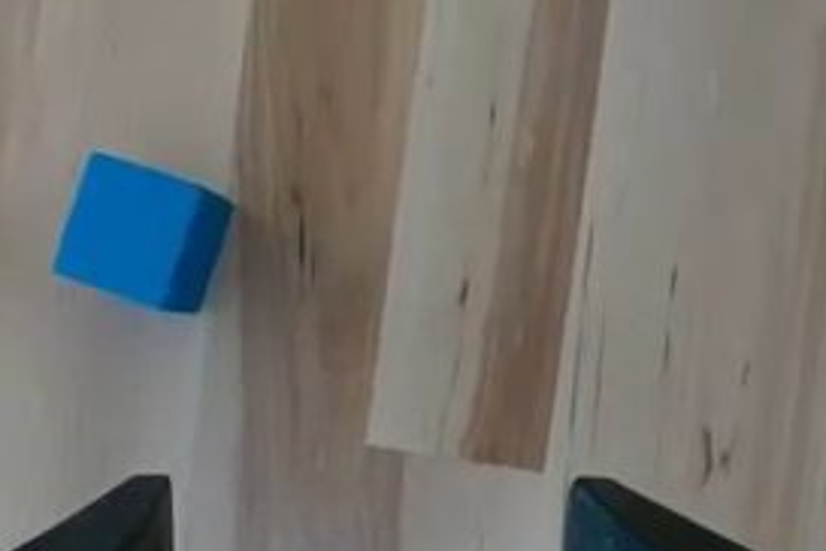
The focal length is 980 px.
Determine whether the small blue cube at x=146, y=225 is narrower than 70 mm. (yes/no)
yes

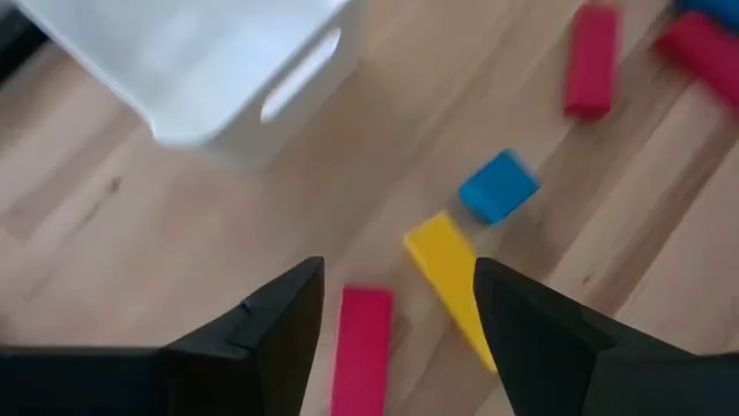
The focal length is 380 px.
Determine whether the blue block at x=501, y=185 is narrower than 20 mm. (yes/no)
no

